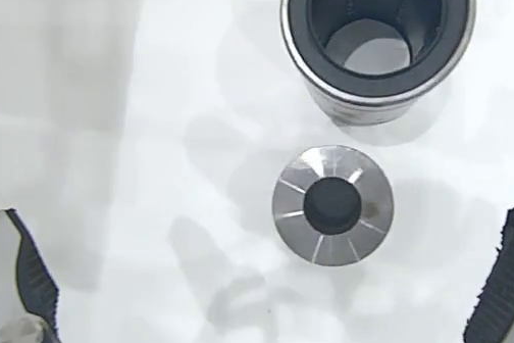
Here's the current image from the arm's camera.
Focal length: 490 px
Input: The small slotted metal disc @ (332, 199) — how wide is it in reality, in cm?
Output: 3.7 cm.
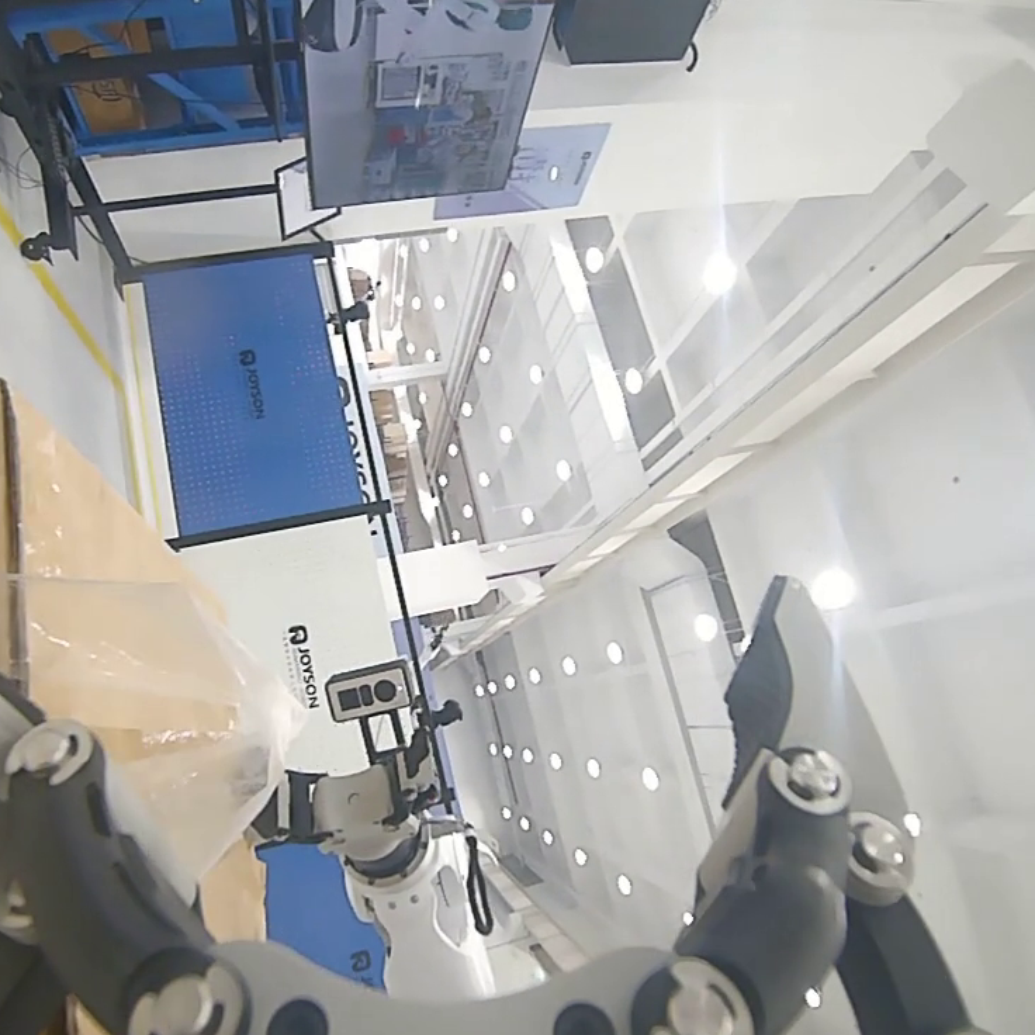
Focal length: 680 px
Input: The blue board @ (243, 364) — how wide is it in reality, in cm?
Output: 90.5 cm.
